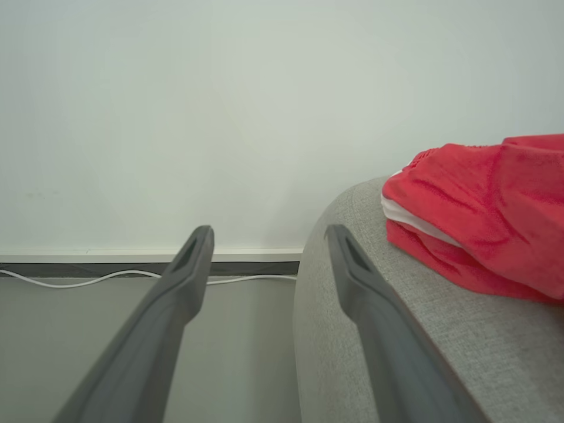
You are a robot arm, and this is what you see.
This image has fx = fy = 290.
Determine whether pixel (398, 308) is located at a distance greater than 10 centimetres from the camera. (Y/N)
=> N.
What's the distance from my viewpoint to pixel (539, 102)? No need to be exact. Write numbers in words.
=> Forty centimetres.
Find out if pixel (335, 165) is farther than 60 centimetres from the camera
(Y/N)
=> N.
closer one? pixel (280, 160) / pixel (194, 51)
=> Pixel (194, 51).
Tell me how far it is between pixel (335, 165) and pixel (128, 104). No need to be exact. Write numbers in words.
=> Thirty centimetres.
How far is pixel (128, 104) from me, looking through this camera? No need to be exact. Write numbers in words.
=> Thirty-six centimetres.
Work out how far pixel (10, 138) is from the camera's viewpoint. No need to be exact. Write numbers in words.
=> Thirty-eight centimetres.
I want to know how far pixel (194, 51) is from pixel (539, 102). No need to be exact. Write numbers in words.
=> Forty-five centimetres.
